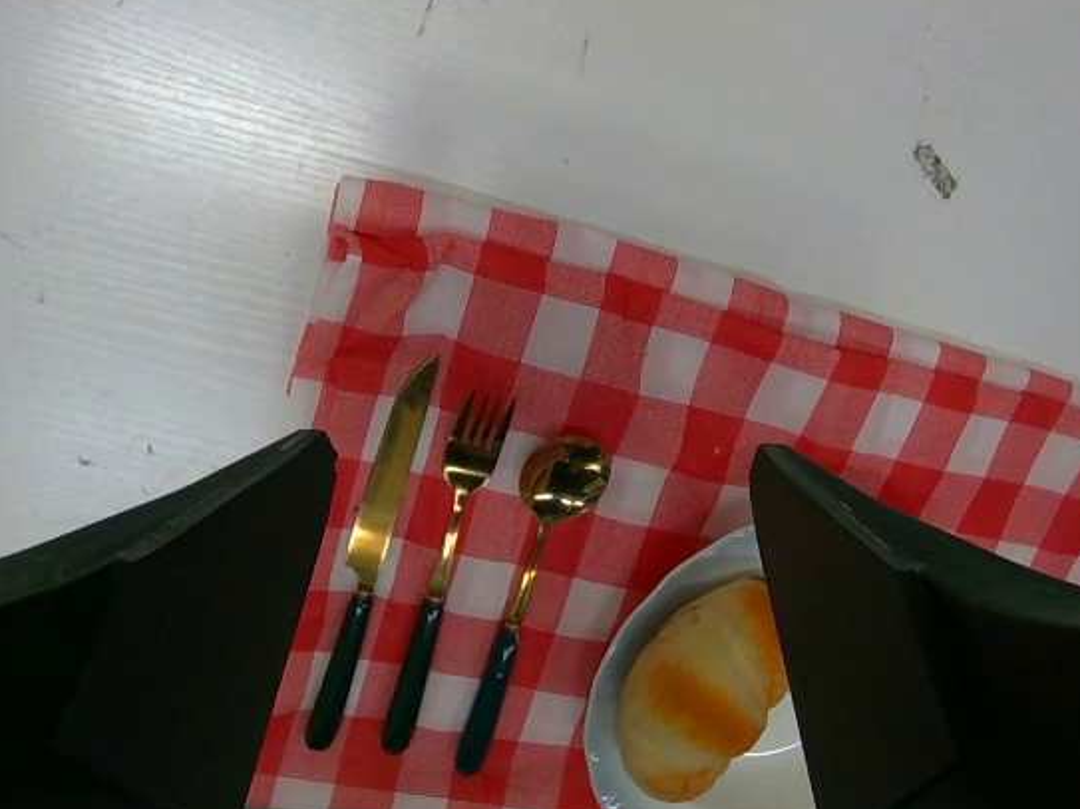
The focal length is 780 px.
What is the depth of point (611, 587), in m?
0.38
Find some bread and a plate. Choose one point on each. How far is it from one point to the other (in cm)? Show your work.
Bread: at (703, 684), depth ≈ 30.5 cm
Plate: at (760, 794), depth ≈ 40.4 cm
Gap in the image plane ≈ 10.9 cm
Depth gap = 40.4 − 30.5 = 9.9 cm
Total distance = √(gap in the image plane² + depth gap²) = √(10.9² + 9.9²) = 14.7 cm
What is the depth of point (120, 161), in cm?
29.5
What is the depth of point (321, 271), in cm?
30.8
